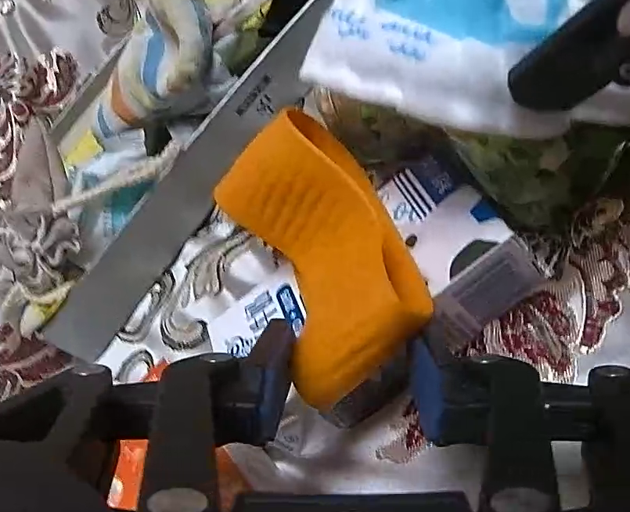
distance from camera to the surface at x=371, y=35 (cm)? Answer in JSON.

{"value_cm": 15.5}

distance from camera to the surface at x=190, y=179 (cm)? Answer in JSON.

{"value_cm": 28.4}

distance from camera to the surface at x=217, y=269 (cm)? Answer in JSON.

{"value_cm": 26.7}

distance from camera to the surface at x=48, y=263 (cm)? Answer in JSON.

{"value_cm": 27.3}

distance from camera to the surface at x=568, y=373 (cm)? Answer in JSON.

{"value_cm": 15.1}

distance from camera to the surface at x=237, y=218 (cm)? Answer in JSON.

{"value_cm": 19.3}

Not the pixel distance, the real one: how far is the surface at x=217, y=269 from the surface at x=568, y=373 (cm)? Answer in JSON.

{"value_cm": 16.6}

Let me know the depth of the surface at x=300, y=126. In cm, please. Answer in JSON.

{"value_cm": 18.6}

